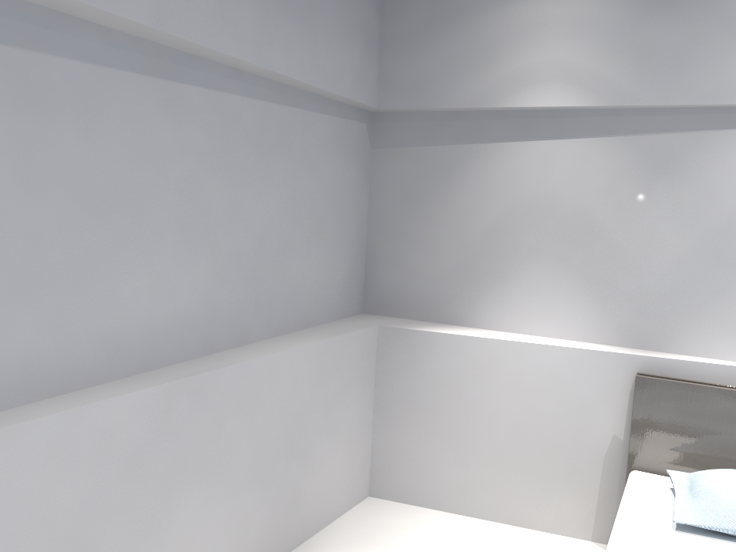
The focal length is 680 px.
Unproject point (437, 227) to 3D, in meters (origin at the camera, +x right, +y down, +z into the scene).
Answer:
(0.36, -0.25, 3.57)

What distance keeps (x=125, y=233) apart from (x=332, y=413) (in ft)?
4.51

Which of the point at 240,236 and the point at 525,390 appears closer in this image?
the point at 240,236

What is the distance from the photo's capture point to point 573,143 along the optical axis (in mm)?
3235

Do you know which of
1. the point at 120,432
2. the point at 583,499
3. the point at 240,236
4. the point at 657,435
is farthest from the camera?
the point at 583,499

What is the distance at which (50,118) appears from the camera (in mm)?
1906

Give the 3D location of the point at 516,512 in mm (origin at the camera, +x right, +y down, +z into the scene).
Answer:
(715, 1135, 3292)

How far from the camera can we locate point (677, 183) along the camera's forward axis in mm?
3051

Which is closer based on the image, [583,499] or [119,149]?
[119,149]

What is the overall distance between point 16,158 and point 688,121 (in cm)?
266

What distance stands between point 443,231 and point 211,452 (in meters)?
1.70

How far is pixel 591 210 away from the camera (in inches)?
127

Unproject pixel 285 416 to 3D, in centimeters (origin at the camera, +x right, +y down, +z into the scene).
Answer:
(-34, 58, 282)

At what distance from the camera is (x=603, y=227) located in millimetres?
3202

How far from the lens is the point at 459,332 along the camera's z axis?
3.37 m

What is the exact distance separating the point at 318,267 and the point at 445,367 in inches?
31.1

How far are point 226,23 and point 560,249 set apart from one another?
186 centimetres

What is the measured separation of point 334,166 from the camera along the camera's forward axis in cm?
336

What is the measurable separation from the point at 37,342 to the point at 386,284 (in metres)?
2.07

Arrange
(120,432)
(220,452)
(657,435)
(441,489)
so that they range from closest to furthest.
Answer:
(120,432)
(220,452)
(657,435)
(441,489)

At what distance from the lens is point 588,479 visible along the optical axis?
3165mm

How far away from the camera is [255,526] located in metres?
2.71

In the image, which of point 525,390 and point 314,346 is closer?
point 314,346
